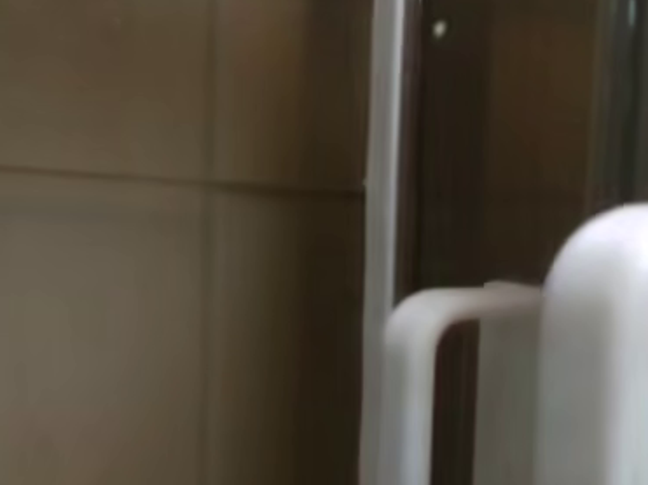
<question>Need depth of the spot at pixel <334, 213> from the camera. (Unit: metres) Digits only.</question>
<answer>0.348</answer>
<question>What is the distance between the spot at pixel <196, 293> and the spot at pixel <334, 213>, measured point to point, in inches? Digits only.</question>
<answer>2.1</answer>
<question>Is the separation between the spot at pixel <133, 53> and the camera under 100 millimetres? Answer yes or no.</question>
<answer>no</answer>
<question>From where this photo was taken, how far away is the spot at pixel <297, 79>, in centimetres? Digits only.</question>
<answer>33.8</answer>
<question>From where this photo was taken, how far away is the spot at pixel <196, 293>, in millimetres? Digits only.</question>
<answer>327</answer>
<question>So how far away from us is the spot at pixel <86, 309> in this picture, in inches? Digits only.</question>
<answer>12.2</answer>
